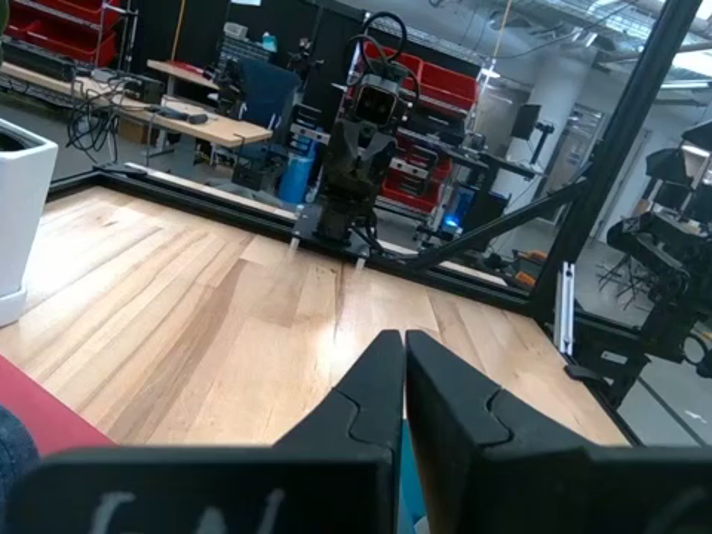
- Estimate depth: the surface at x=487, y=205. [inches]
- Approx. 172.7 in
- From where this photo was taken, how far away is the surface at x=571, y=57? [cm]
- Approx. 461.5 cm
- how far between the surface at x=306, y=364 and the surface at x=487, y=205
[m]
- Approx. 4.172 m
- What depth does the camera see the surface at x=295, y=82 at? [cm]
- Approx. 376.4 cm
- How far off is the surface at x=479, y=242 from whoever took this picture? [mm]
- Approx. 763 mm
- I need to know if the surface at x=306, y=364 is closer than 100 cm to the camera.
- Yes
